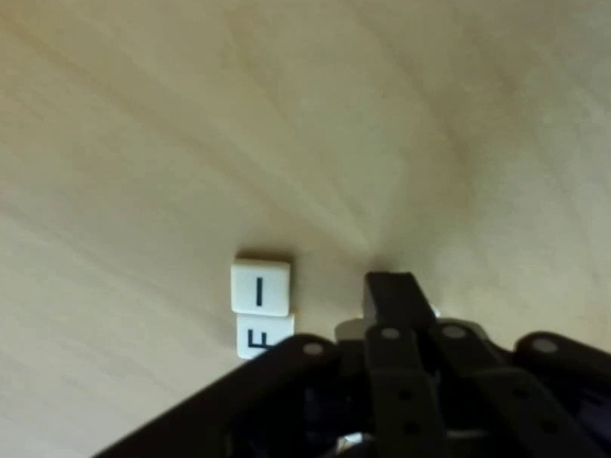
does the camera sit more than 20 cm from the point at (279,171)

no

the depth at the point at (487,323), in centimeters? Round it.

18 cm

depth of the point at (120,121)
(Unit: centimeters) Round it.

15 cm

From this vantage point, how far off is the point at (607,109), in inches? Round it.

6 in

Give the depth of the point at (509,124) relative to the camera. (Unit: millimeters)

150 mm

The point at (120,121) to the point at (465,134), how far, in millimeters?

95 mm

